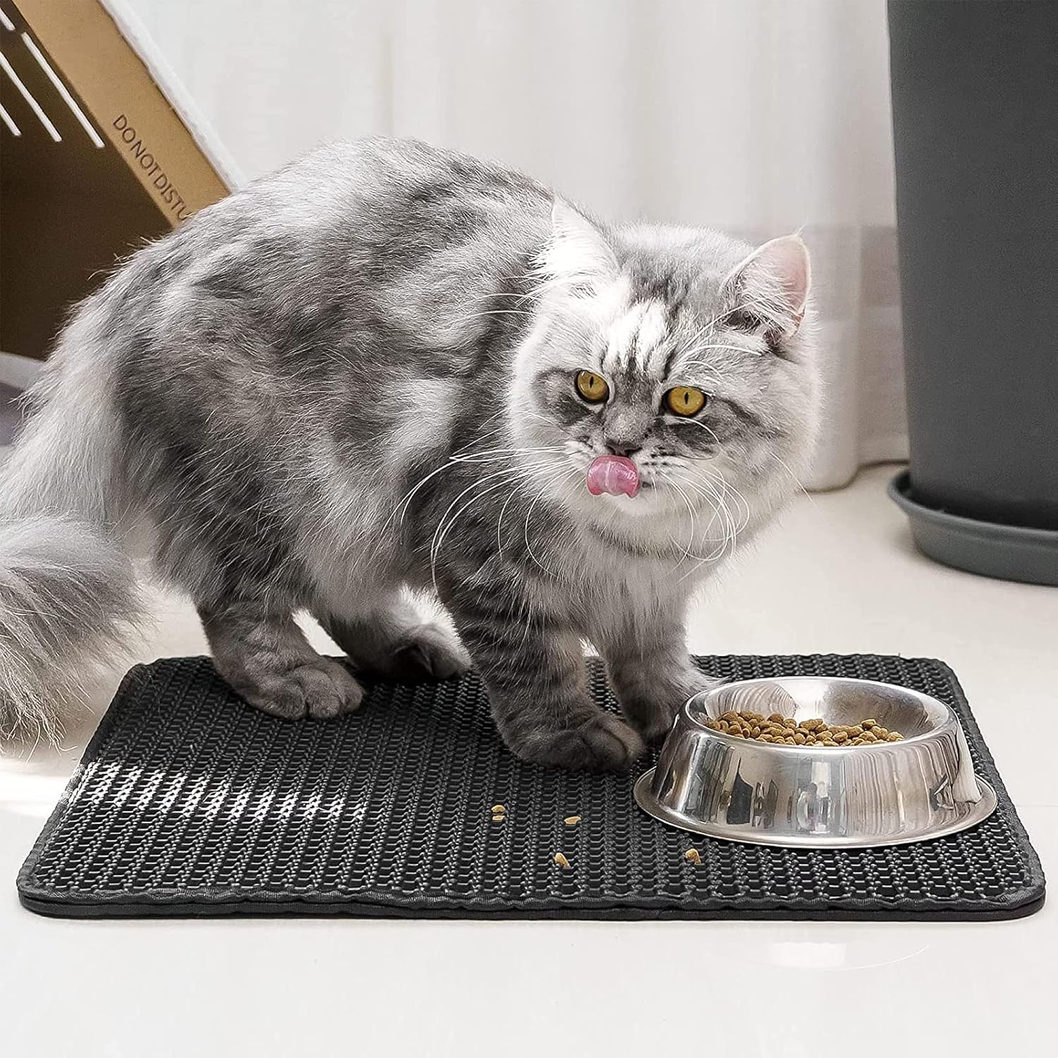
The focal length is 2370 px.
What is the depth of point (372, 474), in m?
1.22
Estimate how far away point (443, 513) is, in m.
1.19
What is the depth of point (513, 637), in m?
1.19
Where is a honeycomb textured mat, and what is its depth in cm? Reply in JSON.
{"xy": [440, 834], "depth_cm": 110.1}
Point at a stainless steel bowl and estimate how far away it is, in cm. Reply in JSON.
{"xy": [817, 774], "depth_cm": 107.3}
